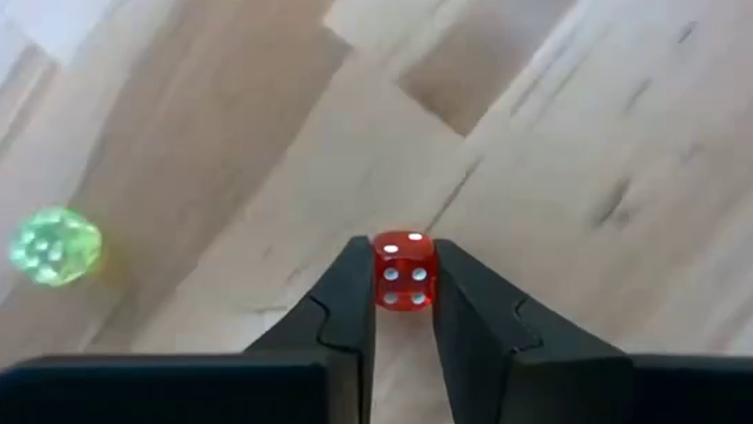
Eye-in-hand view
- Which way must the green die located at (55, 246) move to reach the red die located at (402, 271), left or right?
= right
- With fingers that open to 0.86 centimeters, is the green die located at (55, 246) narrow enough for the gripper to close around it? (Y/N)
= N.
